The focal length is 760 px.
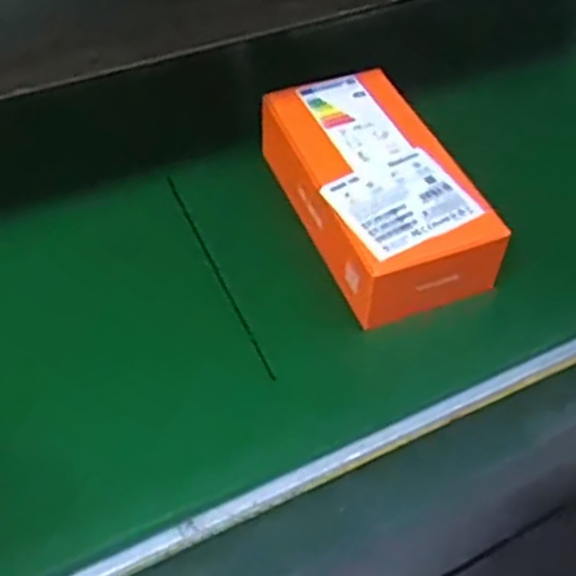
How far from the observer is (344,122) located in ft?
1.74

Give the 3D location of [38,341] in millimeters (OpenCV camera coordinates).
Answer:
(-206, 44, 637)

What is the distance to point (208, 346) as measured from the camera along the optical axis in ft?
2.02

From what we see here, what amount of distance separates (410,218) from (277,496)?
186 millimetres

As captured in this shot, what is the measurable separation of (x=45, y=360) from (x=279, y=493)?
0.30m

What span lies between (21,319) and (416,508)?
0.37m

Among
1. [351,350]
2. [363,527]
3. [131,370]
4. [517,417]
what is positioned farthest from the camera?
[131,370]

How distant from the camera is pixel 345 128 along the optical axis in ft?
1.73

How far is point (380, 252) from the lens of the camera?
461 millimetres

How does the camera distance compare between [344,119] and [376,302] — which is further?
[344,119]

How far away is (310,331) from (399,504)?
190 mm

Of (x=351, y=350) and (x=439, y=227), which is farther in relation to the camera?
(x=351, y=350)

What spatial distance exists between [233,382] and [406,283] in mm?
216

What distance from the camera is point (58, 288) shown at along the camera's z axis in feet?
2.02

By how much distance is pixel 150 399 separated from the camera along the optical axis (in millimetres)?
650

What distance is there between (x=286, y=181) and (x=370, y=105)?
0.08 meters

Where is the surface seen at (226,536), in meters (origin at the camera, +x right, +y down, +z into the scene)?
(-0.032, 0.130, 0.401)

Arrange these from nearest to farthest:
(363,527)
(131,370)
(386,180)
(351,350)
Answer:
(363,527) → (386,180) → (351,350) → (131,370)

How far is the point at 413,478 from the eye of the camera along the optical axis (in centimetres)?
42.2

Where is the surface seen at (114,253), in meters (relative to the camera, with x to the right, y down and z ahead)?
(-0.134, -0.027, 0.594)

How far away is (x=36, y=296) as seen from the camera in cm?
62.1

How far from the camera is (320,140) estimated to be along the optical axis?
53.2 cm

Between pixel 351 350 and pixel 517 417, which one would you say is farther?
pixel 351 350
